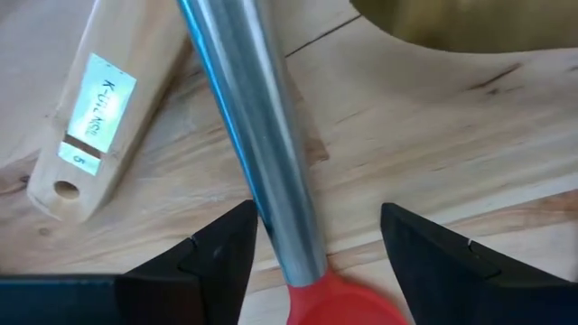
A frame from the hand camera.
pre-approach end effector alignment for the steel handle at pixel (270, 154):
Left by 0.016 m, then up by 0.031 m
pre-approach end effector alignment for the wooden handle at pixel (99, 117):
Left by 0.065 m, then up by 0.040 m
